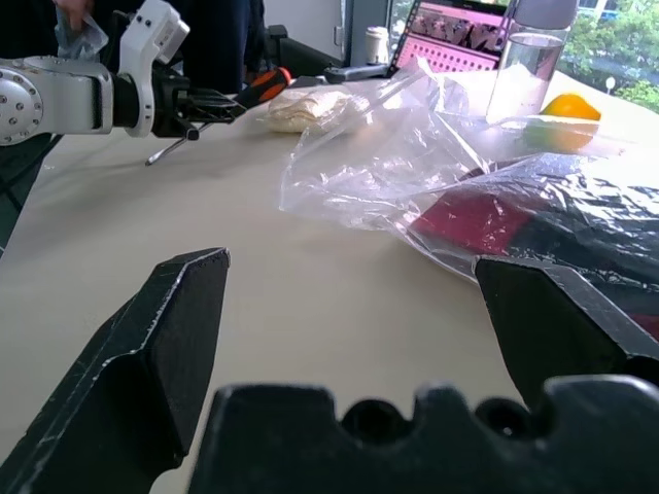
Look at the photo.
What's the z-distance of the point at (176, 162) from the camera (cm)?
Close to 44.4 centimetres.
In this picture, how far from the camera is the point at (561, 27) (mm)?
It's about 382 millimetres away.
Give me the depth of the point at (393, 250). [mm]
Depth: 307 millimetres.
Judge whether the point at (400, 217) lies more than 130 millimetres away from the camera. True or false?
true
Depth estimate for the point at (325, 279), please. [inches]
It's about 11.4 inches away.
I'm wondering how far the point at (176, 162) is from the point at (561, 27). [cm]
About 40.8 centimetres apart.
